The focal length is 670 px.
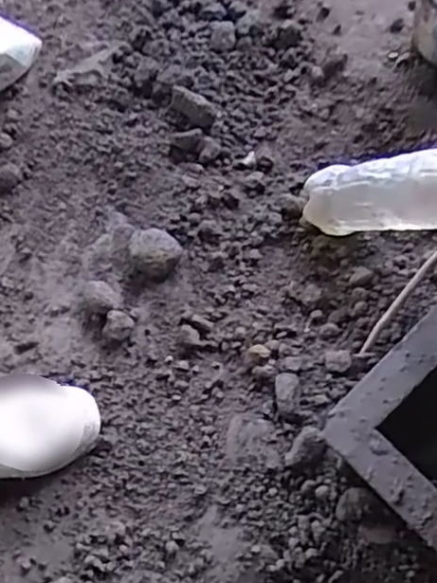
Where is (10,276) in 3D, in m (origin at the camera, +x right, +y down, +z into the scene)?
(-0.264, -0.018, 0.862)

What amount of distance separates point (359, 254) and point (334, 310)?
0.284ft

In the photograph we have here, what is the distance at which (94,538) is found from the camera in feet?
2.32

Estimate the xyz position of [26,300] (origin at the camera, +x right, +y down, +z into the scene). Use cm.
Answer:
(-24.1, 1.3, 84.5)

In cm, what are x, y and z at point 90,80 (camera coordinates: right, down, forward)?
(-17.8, -29.2, 97.3)

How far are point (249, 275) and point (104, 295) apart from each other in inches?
7.07

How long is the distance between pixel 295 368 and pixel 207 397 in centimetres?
10.6

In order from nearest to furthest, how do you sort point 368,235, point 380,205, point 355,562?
point 355,562
point 380,205
point 368,235

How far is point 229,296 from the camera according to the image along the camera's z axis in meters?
0.82

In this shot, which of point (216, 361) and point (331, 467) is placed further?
point (216, 361)

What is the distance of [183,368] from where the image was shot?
0.79m

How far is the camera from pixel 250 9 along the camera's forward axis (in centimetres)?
101.8

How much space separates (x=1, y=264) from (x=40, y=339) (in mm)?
124

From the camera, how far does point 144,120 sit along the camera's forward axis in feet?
3.11

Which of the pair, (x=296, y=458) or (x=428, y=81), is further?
(x=428, y=81)

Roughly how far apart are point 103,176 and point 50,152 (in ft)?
0.29

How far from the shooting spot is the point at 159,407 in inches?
30.24

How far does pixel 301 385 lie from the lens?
0.75 meters

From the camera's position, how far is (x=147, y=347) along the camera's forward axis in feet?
2.64

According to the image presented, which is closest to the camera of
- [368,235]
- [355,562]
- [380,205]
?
[355,562]

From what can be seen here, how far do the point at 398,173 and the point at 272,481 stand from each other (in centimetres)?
35.2

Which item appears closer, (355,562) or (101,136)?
(355,562)

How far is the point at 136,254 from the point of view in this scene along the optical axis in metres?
0.84
